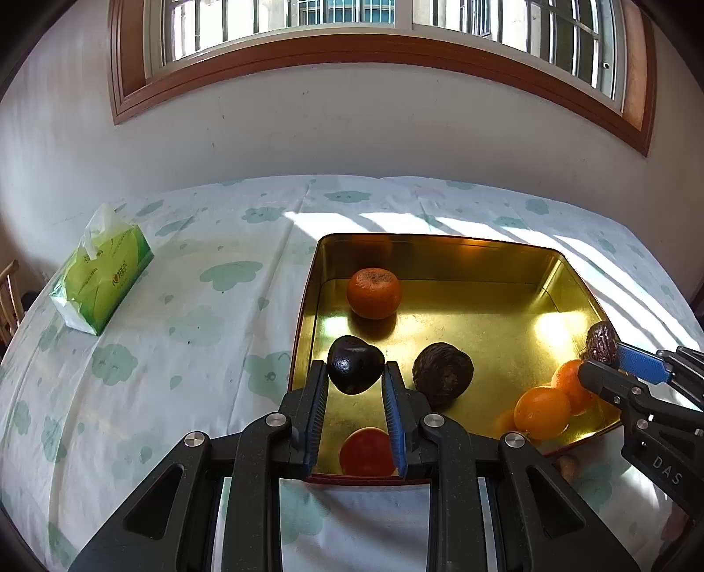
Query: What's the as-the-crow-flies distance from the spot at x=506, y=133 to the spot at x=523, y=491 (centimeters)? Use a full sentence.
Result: The direct distance between the spot at x=506, y=133 and the spot at x=523, y=491 works out to 64.5 cm.
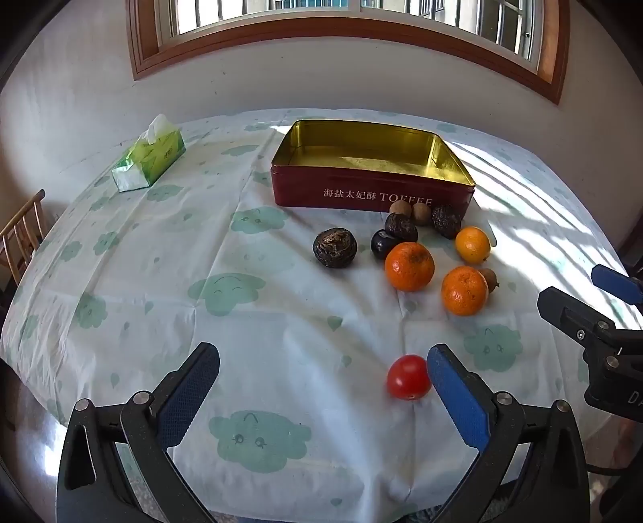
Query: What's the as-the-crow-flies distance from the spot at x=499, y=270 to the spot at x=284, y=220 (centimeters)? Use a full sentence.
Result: The direct distance between the spot at x=499, y=270 and the spot at x=284, y=220 works out to 24.1 cm.
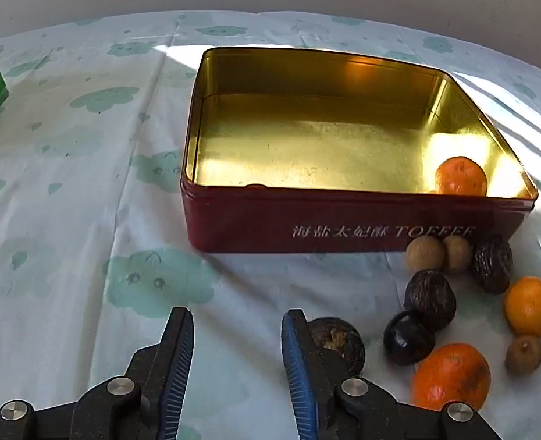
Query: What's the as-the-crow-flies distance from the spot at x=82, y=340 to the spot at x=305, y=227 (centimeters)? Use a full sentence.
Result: The direct distance between the spot at x=82, y=340 and the spot at x=305, y=227 works out to 13.3 cm.
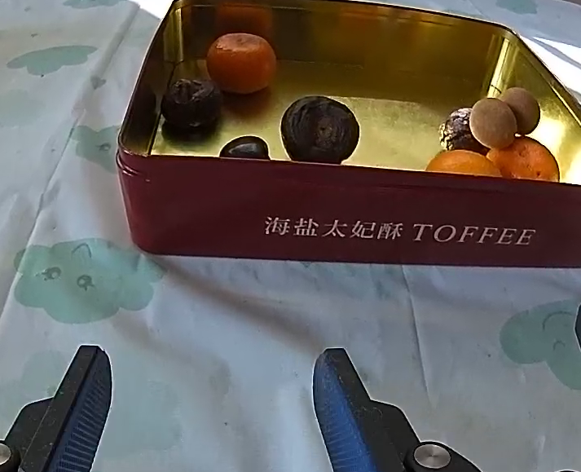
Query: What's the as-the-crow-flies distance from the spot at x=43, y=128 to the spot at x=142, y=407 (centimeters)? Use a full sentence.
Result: The direct distance between the spot at x=43, y=128 and the spot at x=142, y=407 works out to 18.4 cm.
